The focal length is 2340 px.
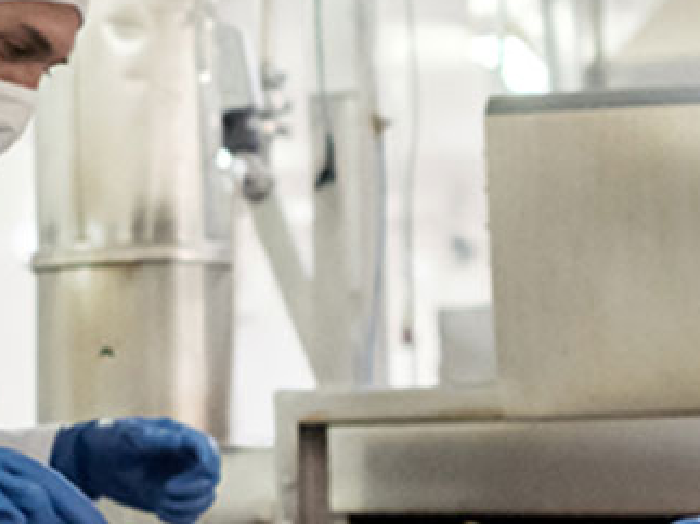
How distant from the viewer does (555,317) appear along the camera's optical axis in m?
3.14

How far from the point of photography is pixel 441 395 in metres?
3.12

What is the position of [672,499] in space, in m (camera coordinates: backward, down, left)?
(-3.12, 0.30, -0.39)

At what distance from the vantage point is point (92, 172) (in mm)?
3307

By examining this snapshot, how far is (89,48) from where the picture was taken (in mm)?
3308

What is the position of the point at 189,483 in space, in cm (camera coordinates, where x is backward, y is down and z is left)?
(-261, 24, 18)

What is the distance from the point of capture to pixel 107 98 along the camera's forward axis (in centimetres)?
331

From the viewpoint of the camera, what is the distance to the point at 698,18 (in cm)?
900

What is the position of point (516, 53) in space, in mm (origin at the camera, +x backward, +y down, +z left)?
(-8360, -720, -547)

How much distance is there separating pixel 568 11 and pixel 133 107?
540 cm

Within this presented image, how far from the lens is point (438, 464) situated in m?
3.16

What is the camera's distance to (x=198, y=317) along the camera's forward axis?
3.38 m

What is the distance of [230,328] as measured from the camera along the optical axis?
350 centimetres
